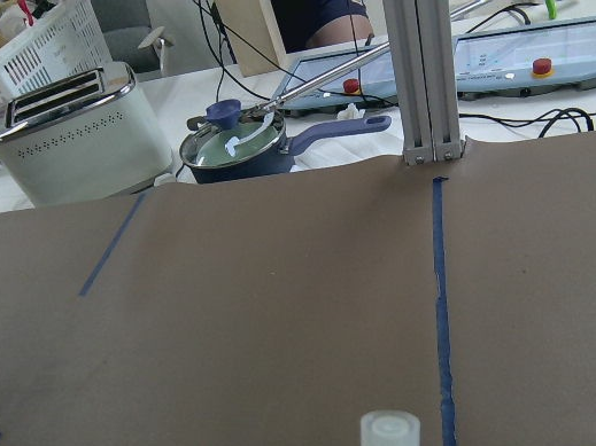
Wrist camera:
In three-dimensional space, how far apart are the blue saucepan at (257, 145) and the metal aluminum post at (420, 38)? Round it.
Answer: 34 cm.
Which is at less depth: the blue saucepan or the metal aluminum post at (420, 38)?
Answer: The metal aluminum post.
